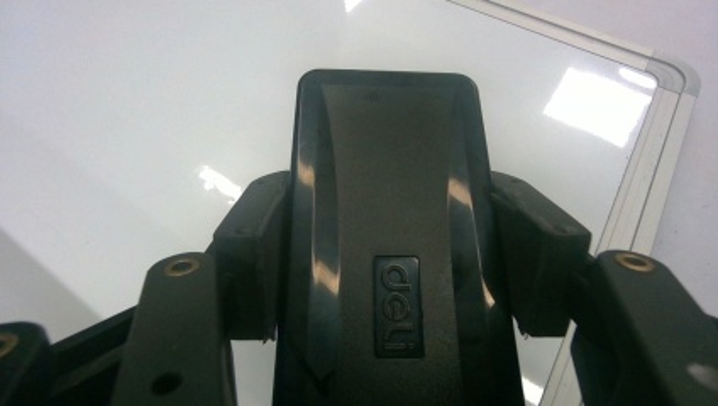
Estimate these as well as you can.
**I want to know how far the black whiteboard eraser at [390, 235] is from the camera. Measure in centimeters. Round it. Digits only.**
8

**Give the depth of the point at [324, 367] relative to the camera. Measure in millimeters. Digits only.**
73

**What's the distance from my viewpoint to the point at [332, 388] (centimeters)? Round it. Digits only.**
7

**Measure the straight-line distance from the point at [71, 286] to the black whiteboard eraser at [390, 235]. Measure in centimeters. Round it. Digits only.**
13

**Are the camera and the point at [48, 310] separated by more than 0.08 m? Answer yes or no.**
Yes

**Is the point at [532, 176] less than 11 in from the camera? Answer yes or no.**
Yes

